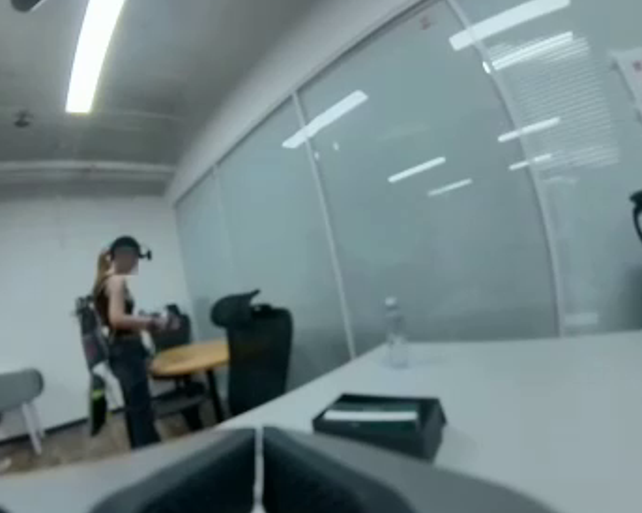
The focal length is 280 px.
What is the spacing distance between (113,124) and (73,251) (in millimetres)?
1537

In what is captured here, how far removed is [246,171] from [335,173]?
901 millimetres

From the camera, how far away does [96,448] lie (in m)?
1.50

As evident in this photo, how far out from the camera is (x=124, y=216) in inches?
113.65

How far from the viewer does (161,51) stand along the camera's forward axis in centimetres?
208.1

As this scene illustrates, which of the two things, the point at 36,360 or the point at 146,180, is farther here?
the point at 146,180

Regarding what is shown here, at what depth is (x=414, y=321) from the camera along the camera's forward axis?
4.656ft

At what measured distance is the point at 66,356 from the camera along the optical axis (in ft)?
6.69

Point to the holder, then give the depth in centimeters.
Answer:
(382,424), 40.7 centimeters

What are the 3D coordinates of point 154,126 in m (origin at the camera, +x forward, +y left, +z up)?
(2.902, 1.920, 1.651)

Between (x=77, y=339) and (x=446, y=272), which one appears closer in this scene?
(x=446, y=272)

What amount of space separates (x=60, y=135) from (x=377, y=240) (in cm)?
355.8

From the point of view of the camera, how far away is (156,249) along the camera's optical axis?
10.007 feet

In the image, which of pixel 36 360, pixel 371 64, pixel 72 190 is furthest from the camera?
pixel 72 190

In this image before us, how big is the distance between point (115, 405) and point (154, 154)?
318.3 cm

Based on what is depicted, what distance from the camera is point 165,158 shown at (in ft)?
10.49

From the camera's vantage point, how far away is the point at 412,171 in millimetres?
1394

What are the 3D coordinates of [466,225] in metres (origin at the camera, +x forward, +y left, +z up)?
(1.249, -0.655, 0.146)
